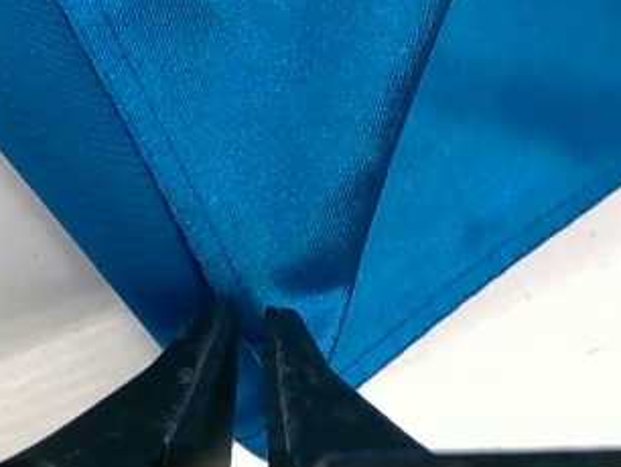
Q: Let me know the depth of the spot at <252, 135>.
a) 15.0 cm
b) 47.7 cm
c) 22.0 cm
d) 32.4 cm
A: a
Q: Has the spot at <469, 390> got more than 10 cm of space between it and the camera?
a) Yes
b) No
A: a
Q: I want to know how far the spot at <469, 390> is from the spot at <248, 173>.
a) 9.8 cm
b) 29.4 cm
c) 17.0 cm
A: a
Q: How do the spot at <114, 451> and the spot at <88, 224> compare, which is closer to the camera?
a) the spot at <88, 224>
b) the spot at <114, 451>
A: b
